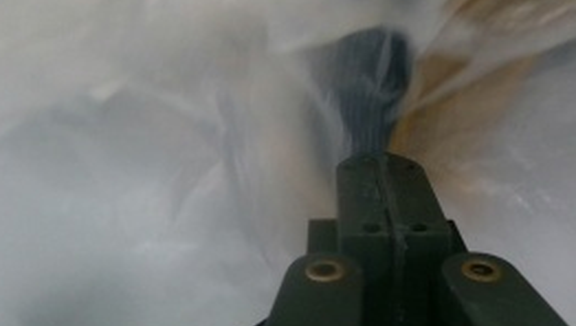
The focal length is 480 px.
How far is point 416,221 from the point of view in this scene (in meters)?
0.08

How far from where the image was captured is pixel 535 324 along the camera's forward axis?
56 millimetres

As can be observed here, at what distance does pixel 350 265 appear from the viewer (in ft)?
0.23

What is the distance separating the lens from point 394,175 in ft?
0.32

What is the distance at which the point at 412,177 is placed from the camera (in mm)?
97

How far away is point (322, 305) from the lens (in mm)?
62

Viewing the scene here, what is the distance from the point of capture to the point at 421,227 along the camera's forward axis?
8.0 centimetres

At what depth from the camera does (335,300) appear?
0.206ft

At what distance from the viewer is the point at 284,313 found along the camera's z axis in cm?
6.1
